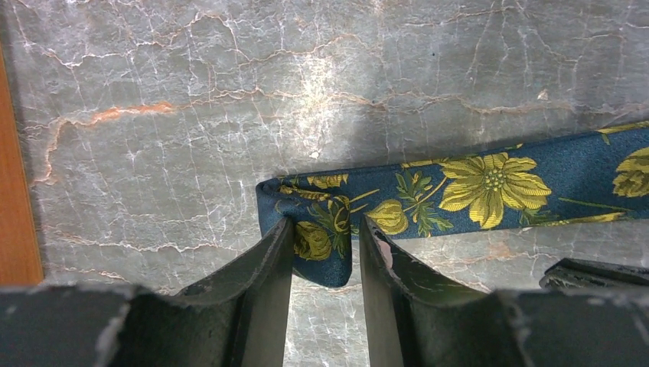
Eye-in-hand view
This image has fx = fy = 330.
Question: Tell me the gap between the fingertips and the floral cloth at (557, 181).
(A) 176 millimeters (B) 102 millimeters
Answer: B

